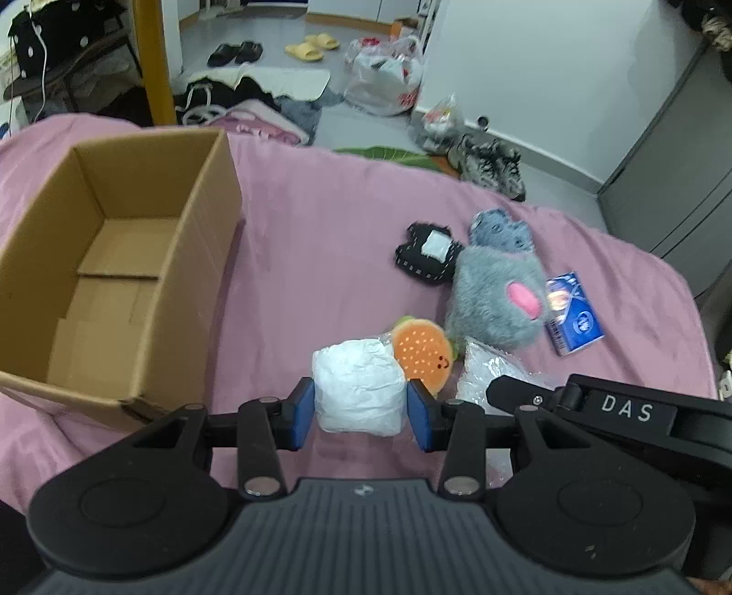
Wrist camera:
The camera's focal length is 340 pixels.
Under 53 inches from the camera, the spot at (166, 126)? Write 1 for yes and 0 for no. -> 1
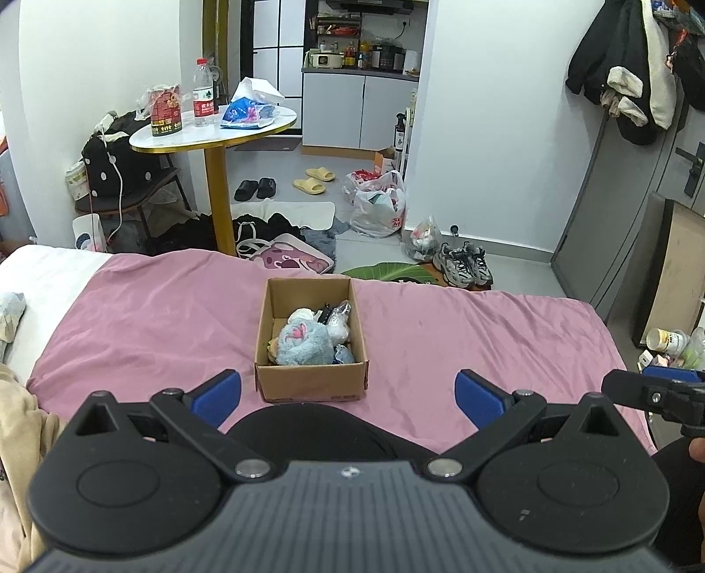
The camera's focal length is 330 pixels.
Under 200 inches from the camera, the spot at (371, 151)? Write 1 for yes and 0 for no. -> 1
